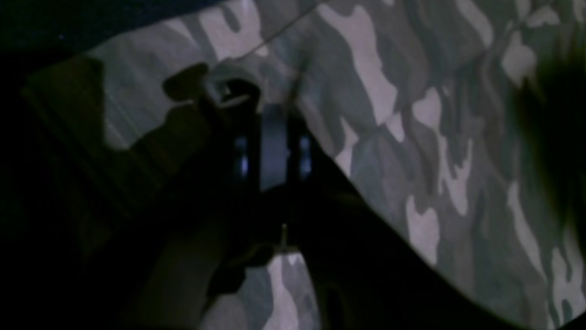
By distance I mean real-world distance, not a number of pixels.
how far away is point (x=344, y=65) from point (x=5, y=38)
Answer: Close to 13.2 centimetres.
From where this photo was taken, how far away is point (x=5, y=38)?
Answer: That's 11.1 centimetres.
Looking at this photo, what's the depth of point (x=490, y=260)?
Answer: Depth: 18.2 centimetres.
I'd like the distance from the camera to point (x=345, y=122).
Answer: 14.0 centimetres, roughly.
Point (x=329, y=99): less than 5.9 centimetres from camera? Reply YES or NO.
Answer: NO.
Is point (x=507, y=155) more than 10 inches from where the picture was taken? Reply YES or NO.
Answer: NO.
